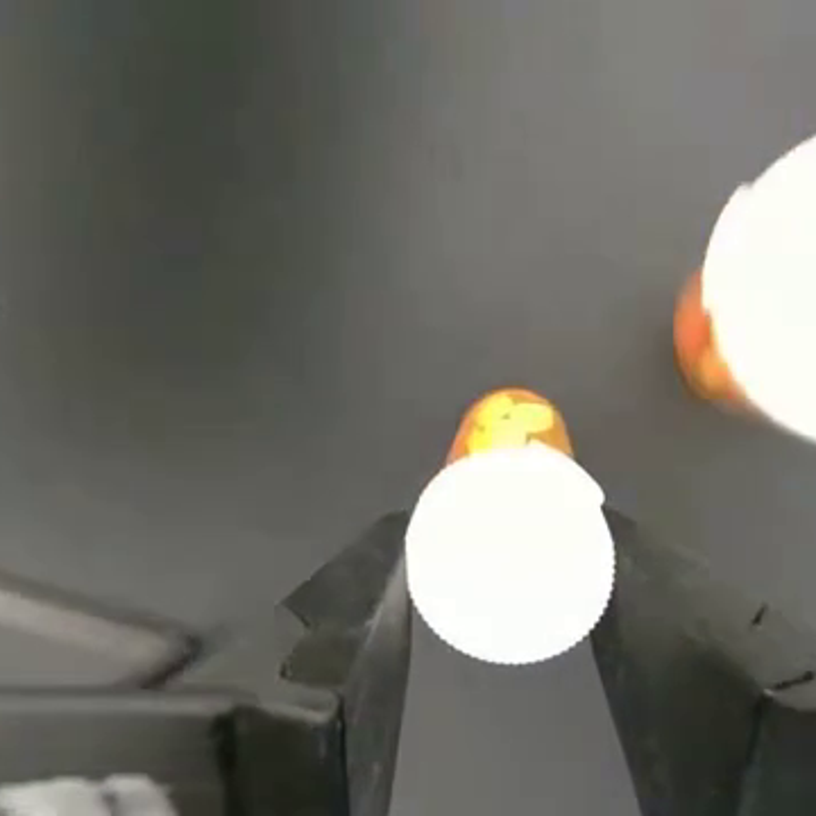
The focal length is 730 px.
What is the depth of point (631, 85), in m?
0.177
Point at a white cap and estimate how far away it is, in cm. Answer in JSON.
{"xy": [511, 556], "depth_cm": 9.0}
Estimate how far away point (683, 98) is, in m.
0.174
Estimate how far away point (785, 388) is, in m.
0.111
